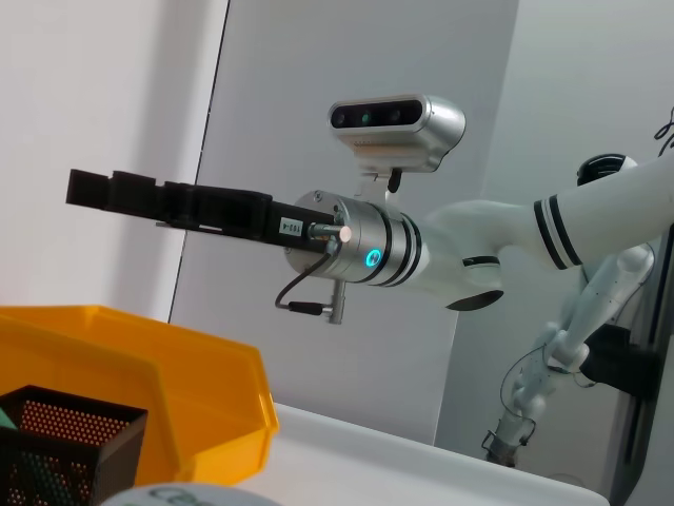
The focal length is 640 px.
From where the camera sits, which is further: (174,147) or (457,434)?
(457,434)

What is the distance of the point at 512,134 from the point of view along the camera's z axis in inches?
88.44

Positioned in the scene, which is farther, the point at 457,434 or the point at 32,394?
the point at 457,434

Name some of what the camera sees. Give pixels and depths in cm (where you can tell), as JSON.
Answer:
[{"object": "trash can", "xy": [178, 369], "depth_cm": 56.5}, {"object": "pen holder", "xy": [63, 432]}]

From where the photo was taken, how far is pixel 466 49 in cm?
84.4

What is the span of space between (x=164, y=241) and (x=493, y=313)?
1532mm

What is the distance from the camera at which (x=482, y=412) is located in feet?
7.082

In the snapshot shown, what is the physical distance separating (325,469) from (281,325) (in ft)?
0.927

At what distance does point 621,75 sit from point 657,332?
919 mm

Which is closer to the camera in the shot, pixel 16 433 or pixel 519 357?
pixel 16 433

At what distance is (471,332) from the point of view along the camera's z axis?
7.163 ft

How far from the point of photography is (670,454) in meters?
1.703

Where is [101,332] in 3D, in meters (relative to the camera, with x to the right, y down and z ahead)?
(-0.211, 0.071, 0.597)

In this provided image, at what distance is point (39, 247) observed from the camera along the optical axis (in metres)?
0.641

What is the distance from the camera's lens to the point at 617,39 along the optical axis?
2.185m

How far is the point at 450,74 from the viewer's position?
0.847 metres

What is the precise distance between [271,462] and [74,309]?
0.767 ft

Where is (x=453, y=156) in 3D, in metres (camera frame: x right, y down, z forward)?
(0.162, -0.130, 0.843)
